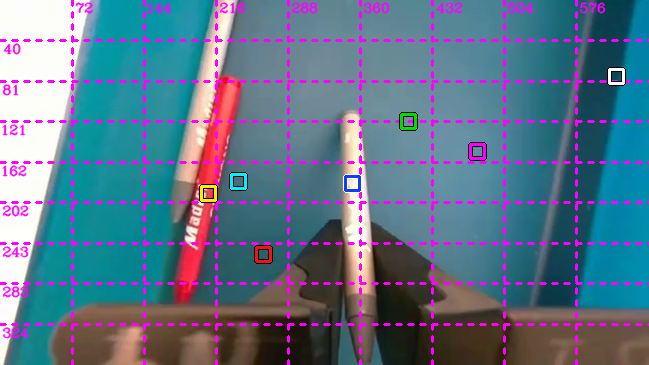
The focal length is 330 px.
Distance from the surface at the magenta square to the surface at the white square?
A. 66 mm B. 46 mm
A.
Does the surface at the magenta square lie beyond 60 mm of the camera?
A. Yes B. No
A.
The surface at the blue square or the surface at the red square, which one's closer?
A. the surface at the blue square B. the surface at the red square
A.
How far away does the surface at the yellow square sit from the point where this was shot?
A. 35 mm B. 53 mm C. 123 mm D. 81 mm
C.
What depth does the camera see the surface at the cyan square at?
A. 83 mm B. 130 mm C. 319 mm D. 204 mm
B.
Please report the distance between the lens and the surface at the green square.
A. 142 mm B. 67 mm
A.
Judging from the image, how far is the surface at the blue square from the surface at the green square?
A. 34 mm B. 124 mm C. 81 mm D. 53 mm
D.
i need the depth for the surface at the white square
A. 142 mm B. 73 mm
A.
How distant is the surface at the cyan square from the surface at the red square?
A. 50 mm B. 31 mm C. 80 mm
B.
